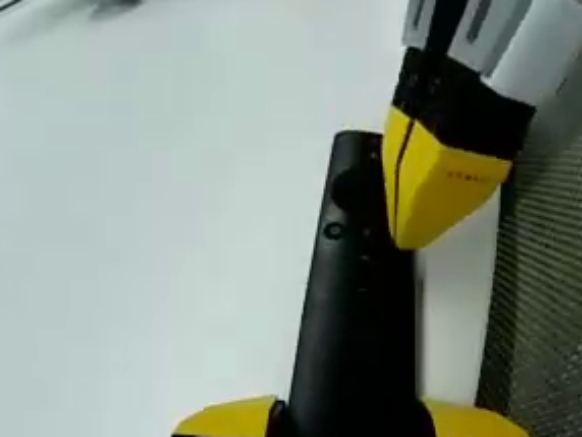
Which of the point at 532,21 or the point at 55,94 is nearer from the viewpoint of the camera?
the point at 532,21

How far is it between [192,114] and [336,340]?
0.185 meters

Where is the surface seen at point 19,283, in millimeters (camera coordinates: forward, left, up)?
(183, 137, -35)

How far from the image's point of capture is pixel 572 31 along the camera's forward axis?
0.071 metres

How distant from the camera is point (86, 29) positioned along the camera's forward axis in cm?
44.1

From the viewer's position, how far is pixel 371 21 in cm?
35.4

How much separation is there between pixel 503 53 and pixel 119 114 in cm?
26.3

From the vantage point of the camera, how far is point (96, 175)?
0.234 meters

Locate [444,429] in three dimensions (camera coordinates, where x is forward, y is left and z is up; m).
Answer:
(0.090, -0.035, -0.052)

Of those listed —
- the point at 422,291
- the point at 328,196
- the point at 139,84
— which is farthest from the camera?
the point at 139,84

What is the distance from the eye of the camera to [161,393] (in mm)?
142

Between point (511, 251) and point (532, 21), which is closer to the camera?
point (532, 21)

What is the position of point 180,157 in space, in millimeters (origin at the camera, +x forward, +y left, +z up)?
(236, 63, 33)

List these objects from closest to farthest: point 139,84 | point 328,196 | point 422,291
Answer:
1. point 422,291
2. point 328,196
3. point 139,84

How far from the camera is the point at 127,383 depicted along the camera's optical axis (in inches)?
5.75

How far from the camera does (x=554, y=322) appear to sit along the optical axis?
0.132 meters

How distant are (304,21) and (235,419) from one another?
35.5cm

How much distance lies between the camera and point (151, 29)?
0.400 meters

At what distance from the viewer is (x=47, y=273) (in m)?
0.186

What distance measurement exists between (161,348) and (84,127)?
0.192m

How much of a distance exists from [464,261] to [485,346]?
0.038 meters

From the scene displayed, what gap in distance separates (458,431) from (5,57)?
592mm

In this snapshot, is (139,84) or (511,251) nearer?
(511,251)
